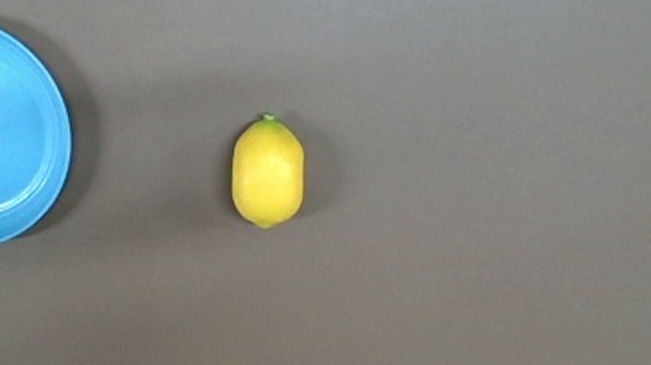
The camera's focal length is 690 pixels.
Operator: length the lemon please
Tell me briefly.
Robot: Estimated 9.2cm.
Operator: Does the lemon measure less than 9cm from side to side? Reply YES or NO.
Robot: YES
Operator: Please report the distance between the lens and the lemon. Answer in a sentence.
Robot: It's about 54.5cm away.
